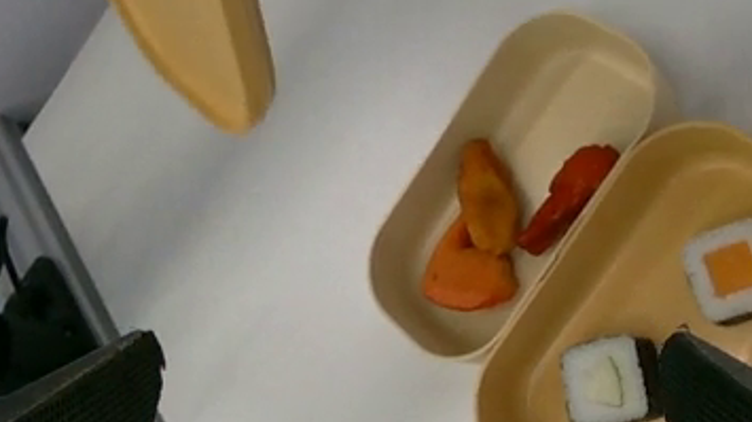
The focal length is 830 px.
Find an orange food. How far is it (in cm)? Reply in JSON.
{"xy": [464, 278], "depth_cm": 44.5}
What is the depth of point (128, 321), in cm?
64.0
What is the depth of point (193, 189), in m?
0.629
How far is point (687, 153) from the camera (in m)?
0.400
